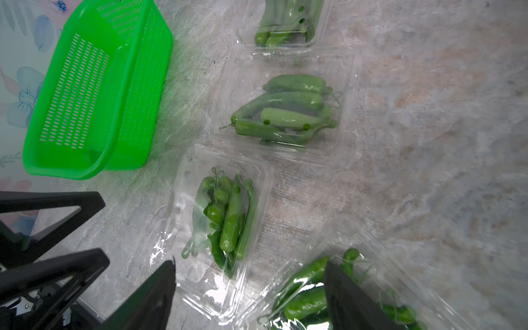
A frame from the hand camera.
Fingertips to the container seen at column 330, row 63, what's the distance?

29.5cm.

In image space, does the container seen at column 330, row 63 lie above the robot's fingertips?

Yes.

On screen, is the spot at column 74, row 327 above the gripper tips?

No.

